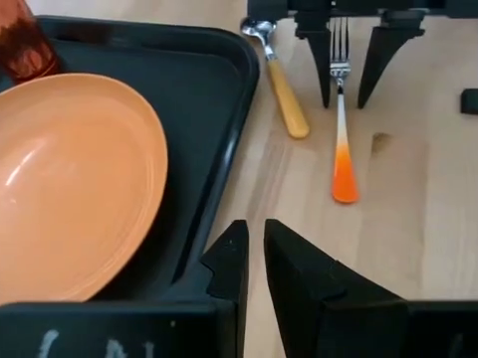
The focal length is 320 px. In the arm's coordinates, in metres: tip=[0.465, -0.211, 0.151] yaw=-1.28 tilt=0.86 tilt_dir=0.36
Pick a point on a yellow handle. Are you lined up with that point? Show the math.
Yellow handle: pixel (298, 128)
Where the gripper would land if lowered vertically: (258, 305)
Offset right in the image ~ 0.044 m
Offset up in the image ~ 0.154 m
Image right, in the arm's axes = (cos(yaw), sin(yaw)) = (cos(-1.28), sin(-1.28)) = (0.287, -0.958)
Image up, in the arm's axes = (-sin(yaw), cos(yaw)) = (0.958, 0.287)
Move = offset right * image right + offset up * image up = 0.044 * (0.287, -0.958) + 0.154 * (0.958, 0.287) = (0.160, 0.002) m
Goal = tip + move = (0.465, -0.211) + (0.160, 0.002) = (0.625, -0.209) m
Length of the move = sqrt(0.160**2 + 0.002**2) = 0.160 m
Lined up (within 0.02 m)? 0.160 >= 0.02, so no
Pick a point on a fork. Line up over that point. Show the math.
Fork: pixel (345, 183)
Where the gripper would land if lowered vertically: (258, 305)
Offset right in the image ~ 0.077 m
Offset up in the image ~ 0.096 m
Image right, in the arm's axes = (cos(yaw), sin(yaw)) = (cos(-1.28), sin(-1.28)) = (0.287, -0.958)
Image up, in the arm's axes = (-sin(yaw), cos(yaw)) = (0.958, 0.287)
Move = offset right * image right + offset up * image up = 0.077 * (0.287, -0.958) + 0.096 * (0.958, 0.287) = (0.114, -0.046) m
Goal = tip + move = (0.465, -0.211) + (0.114, -0.046) = (0.579, -0.257) m
Length of the move = sqrt(0.114**2 + (-0.046)**2) = 0.123 m
Lined up before moving (within 0.02 m)? 0.123 >= 0.02, so no
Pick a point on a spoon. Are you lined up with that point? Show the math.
Spoon: pixel (258, 29)
Where the gripper would land if lowered vertically: (258, 305)
Offset right in the image ~ 0.014 m
Offset up in the image ~ 0.294 m
Image right, in the arm's axes = (cos(yaw), sin(yaw)) = (cos(-1.28), sin(-1.28)) = (0.287, -0.958)
Image up, in the arm's axes = (-sin(yaw), cos(yaw)) = (0.958, 0.287)
Move = offset right * image right + offset up * image up = 0.014 * (0.287, -0.958) + 0.294 * (0.958, 0.287) = (0.286, 0.071) m
Goal = tip + move = (0.465, -0.211) + (0.286, 0.071) = (0.751, -0.140) m
Length of the move = sqrt(0.286**2 + 0.071**2) = 0.295 m
Lined up (within 0.02 m)? 0.295 >= 0.02, so no
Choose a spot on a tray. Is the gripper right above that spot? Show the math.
Tray: pixel (189, 66)
Where the gripper would land if lowered vertically: (258, 305)
Offset right in the image ~ -0.065 m
Offset up in the image ~ 0.256 m
Image right, in the arm's axes = (cos(yaw), sin(yaw)) = (cos(-1.28), sin(-1.28)) = (0.287, -0.958)
Image up, in the arm's axes = (-sin(yaw), cos(yaw)) = (0.958, 0.287)
Move = offset right * image right + offset up * image up = -0.065 * (0.287, -0.958) + 0.256 * (0.958, 0.287) = (0.227, 0.136) m
Goal = tip + move = (0.465, -0.211) + (0.227, 0.136) = (0.692, -0.075) m
Length of the move = sqrt(0.227**2 + 0.136**2) = 0.265 m
Lined up (within 0.02 m)? 0.265 >= 0.02, so no
